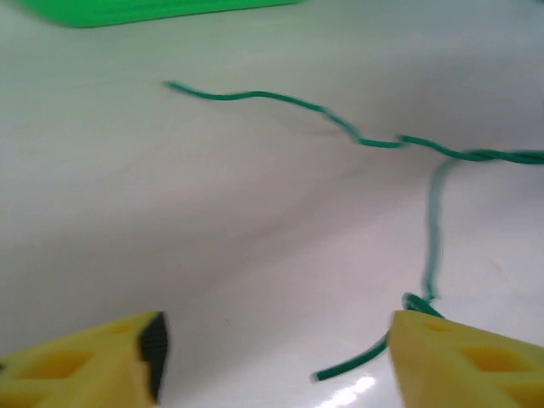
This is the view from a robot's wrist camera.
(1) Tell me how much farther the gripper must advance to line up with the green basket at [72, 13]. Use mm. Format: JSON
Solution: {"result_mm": 114}
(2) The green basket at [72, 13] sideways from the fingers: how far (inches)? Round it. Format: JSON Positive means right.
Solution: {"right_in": -4}
